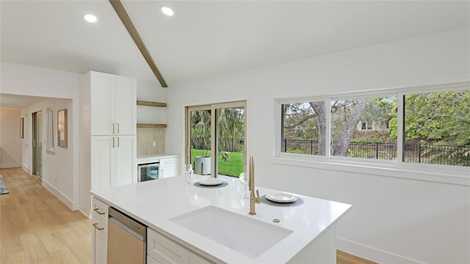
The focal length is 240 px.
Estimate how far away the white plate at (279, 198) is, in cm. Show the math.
Edges: (265, 197), (297, 197)
True size ≈ 23.6 cm
Apparent size = 297 - 265 = 32 px
Depth = focal length · true size / apparent size = 240 · 23.6 / 32 = 177.0 cm
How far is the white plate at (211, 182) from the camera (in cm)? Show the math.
Edges: (198, 181), (223, 181)
True size ≈ 23.2 cm
Apparent size = 223 - 198 = 25 px
Depth = focal length · true size / apparent size = 240 · 23.2 / 25 = 222.7 cm
